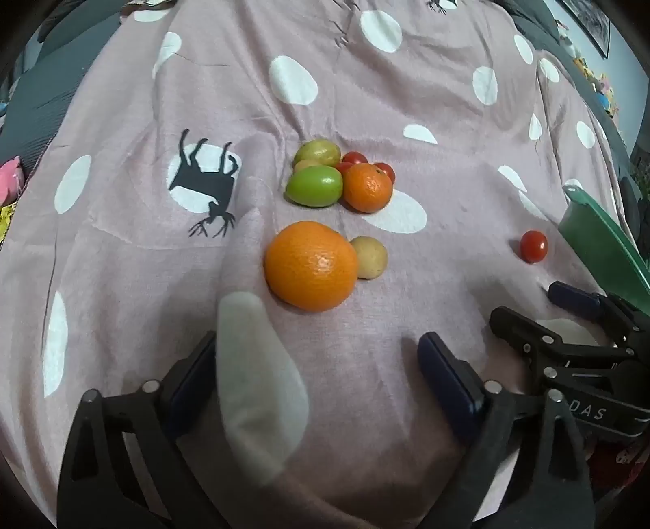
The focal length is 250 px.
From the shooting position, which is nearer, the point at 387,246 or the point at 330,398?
the point at 330,398

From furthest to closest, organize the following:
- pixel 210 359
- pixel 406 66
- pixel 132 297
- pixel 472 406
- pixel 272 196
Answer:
1. pixel 406 66
2. pixel 272 196
3. pixel 132 297
4. pixel 210 359
5. pixel 472 406

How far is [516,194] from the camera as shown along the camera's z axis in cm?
21.6

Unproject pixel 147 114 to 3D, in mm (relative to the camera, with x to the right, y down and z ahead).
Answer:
(-180, -154, 168)

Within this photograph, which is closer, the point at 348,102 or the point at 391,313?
the point at 391,313

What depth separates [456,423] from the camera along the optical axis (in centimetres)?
6.7

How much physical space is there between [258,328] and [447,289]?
121mm

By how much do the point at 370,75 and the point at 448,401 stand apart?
1.161 feet

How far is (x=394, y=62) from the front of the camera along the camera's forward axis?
0.787 feet

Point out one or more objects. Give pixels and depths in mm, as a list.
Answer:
- small tan fruit (369, 257): 136 mm
- green fruit (315, 186): 179 mm
- yellow-green fruit (318, 151): 215 mm
- large orange (311, 267): 103 mm

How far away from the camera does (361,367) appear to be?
0.338 ft

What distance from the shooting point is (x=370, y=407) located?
0.085 meters

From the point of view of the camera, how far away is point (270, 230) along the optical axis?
0.442 ft

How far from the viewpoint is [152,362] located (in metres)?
0.093

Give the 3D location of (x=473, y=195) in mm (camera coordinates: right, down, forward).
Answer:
(170, -81, 241)

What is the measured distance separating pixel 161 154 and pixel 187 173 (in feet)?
0.106

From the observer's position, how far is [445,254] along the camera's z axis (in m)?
0.173
